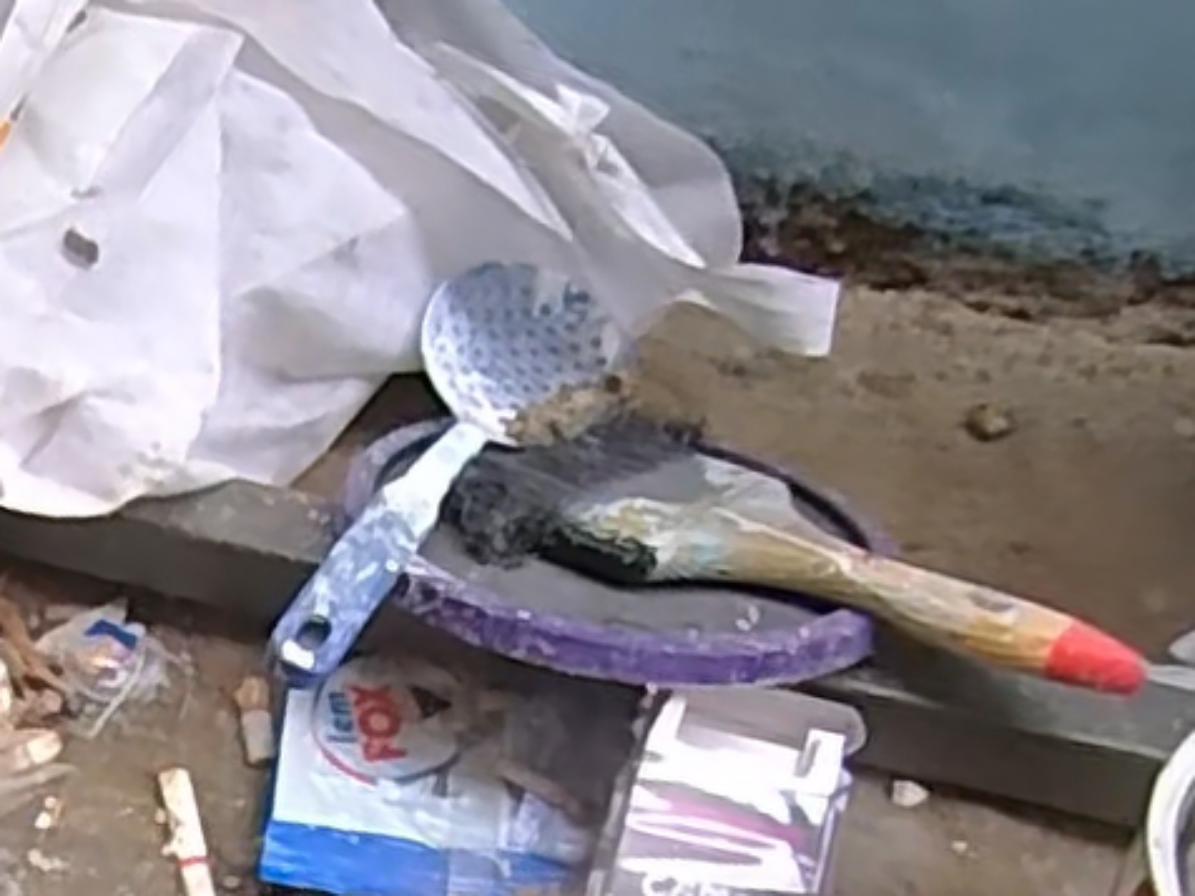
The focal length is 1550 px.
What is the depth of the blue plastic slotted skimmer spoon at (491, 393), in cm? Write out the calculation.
Edges: (607, 310), (270, 649)
Real size across the view ≈ 16.1 cm
Size in the image = √((607 − 270)² + (649 − 310)²) = 478 px
Distance from the camera = focal length × real size / size in the image = 1550 × 16.1 / 478 = 52.2 cm
